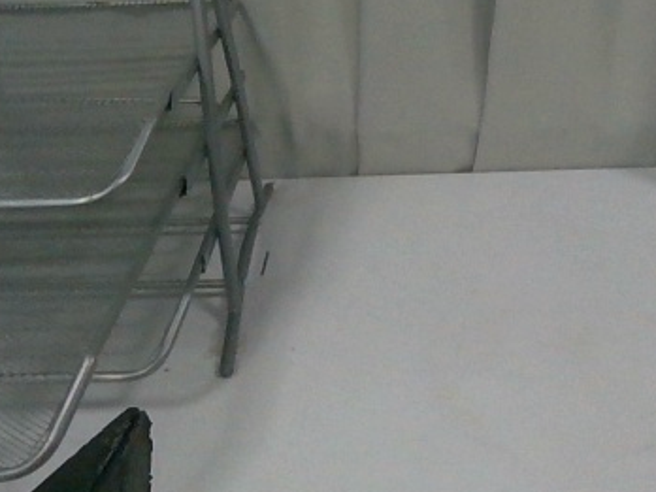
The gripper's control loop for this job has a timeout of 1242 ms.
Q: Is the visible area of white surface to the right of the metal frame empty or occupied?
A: Empty
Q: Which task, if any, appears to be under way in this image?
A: Possibly approaching a rack; the task is unclear
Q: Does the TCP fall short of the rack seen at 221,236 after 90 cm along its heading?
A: nope
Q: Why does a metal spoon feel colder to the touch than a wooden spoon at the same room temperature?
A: Metal conducts heat away from the hand more quickly than wood does.
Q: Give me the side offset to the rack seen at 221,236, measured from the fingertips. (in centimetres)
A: left: 11.2 cm
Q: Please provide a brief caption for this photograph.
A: Tiered metal rack on a white surface
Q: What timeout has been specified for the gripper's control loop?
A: The specified timeout for the gripper's control loop is 1242 ms.
